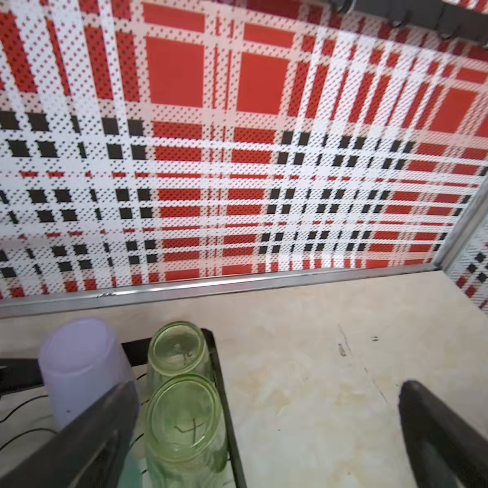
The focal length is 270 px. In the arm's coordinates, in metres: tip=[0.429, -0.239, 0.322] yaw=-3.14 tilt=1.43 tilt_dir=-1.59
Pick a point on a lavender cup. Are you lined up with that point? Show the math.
Lavender cup: pixel (77, 362)
Where the gripper would land, going straight down: below the picture
Offset right in the picture ≈ -0.147 m
Offset up in the picture ≈ 0.093 m
Picture right, in the arm's axes = (cos(yaw), sin(yaw)) = (cos(-3.14), sin(-3.14)) = (-1.000, -0.002)
Picture up, in the arm's axes = (-sin(yaw), cos(yaw)) = (0.002, -1.000)
Move = offset right × picture right + offset up × picture up = -0.147 × (-1.000, -0.002) + 0.093 × (0.002, -1.000) = (0.147, -0.093) m
New position = tip + move = (0.429, -0.239) + (0.147, -0.093) = (0.576, -0.332) m
Length of the move = √(0.147² + (-0.093)²) = 0.174 m
Lined up (within 0.02 m)? 0.174 ≥ 0.02, so no
